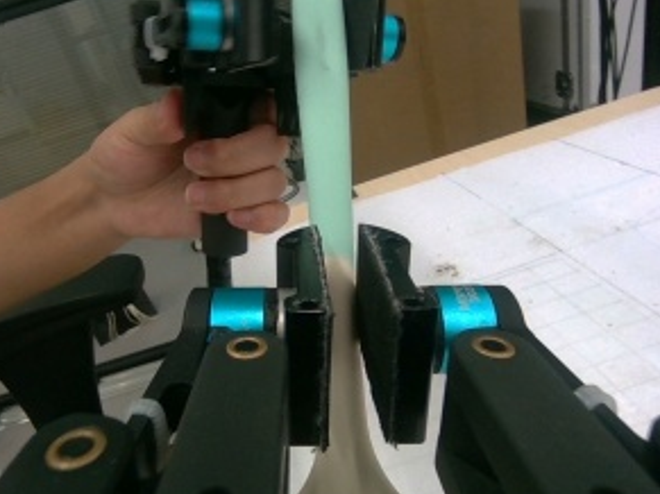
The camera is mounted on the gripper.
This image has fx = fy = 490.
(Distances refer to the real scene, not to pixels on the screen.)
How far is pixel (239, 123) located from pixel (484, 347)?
182 mm
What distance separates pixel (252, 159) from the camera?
225 mm
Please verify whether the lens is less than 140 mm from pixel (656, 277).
No
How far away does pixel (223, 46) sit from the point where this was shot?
152 mm
